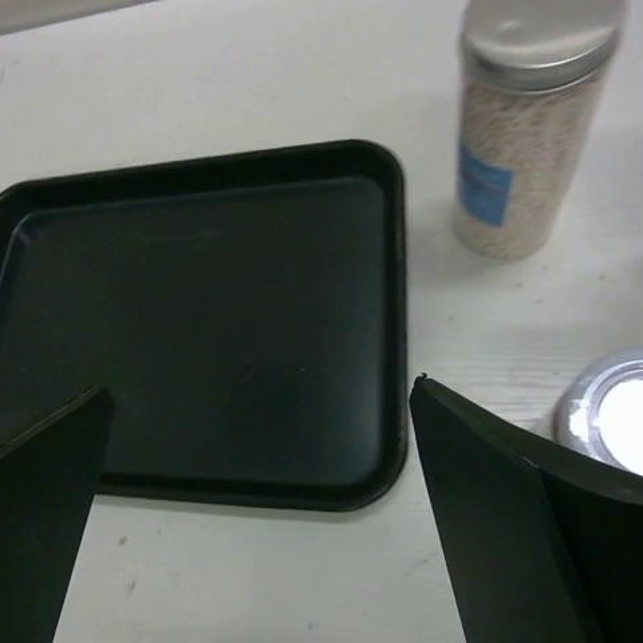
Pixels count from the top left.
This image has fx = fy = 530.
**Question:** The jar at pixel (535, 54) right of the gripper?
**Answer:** yes

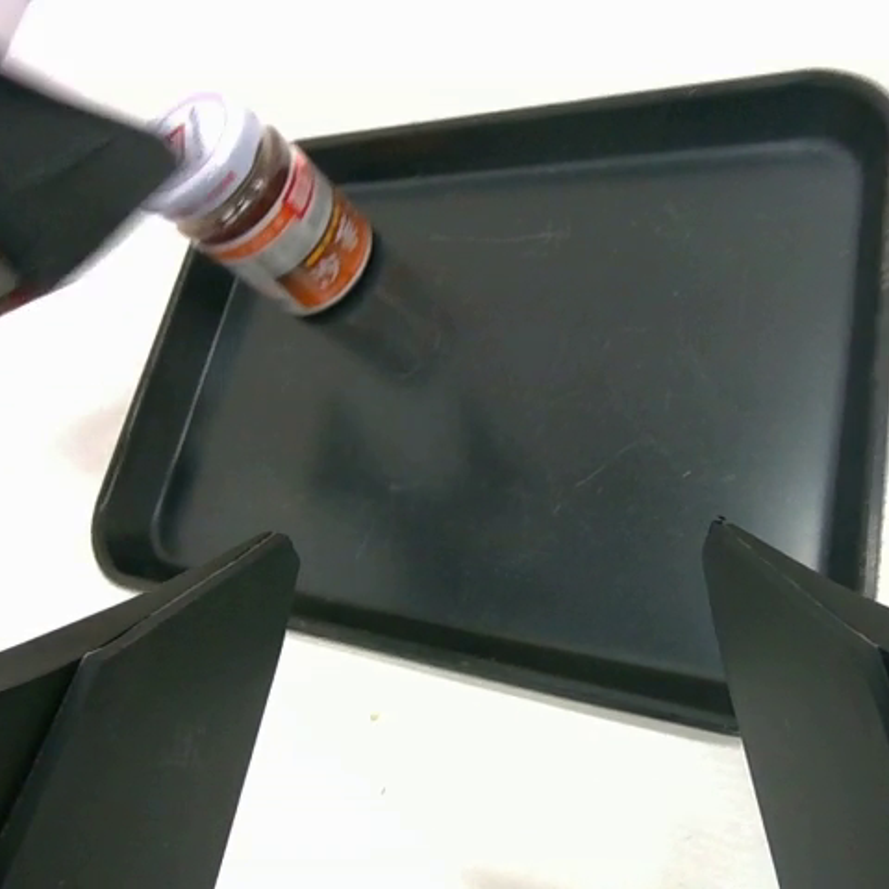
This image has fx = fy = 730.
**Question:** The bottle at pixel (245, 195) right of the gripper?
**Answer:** no

